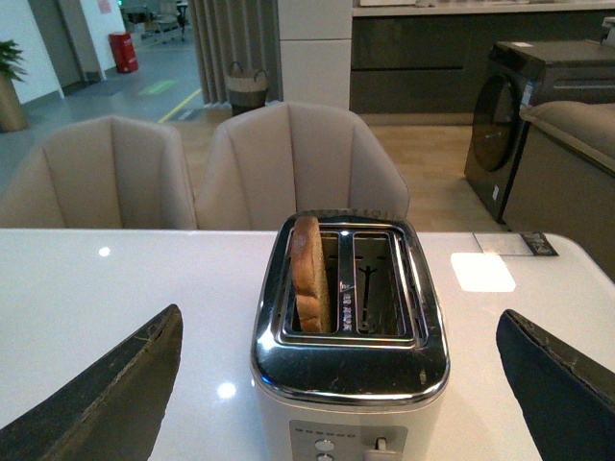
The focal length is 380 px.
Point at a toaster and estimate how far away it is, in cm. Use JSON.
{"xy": [351, 393], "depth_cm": 25.7}
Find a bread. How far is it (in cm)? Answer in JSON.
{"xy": [310, 288], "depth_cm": 31.1}
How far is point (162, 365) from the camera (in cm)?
8.8
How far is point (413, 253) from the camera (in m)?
0.39
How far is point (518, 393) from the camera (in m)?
0.09
